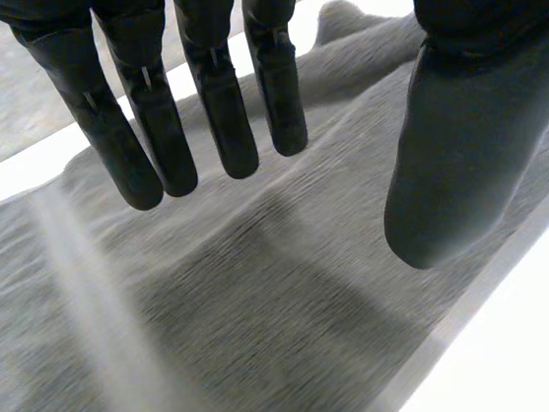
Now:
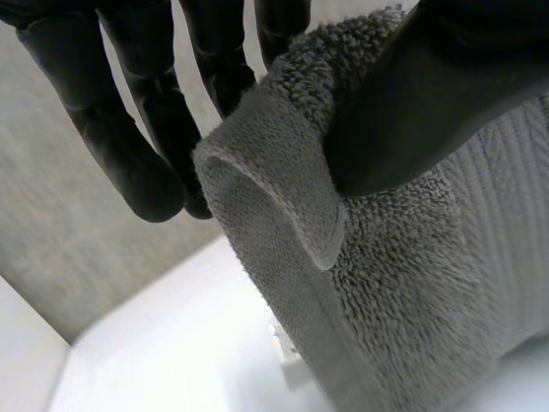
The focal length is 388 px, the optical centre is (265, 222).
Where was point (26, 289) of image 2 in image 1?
out of view
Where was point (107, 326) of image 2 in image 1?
out of view
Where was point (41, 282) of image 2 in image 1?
out of view
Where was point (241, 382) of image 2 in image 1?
out of view
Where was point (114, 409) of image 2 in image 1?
out of view
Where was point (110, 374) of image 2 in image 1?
out of view
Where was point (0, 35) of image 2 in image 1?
out of view
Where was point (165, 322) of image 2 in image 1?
out of view
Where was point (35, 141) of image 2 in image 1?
out of view
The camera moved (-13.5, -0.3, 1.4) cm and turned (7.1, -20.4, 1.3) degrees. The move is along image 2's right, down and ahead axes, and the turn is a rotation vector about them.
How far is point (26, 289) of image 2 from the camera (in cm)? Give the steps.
Same point in image 1: out of view, so can't triangulate
Depth by eye ≈ 60.8 cm
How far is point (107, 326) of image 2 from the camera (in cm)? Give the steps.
Same point in image 1: out of view, so can't triangulate
Depth by eye ≈ 59.9 cm
